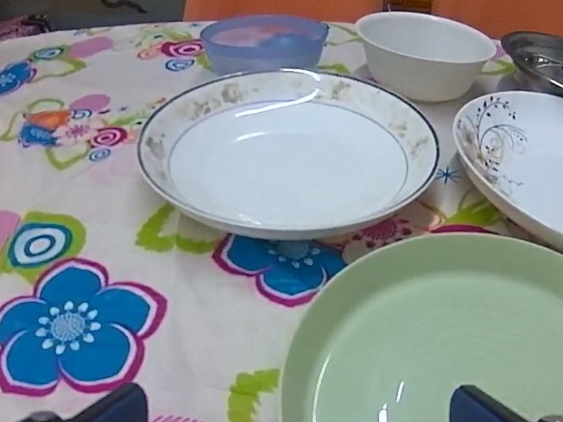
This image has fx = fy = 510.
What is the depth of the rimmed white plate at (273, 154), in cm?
28.9
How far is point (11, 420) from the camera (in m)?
0.183
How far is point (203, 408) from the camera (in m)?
0.197
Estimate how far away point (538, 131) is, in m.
0.344
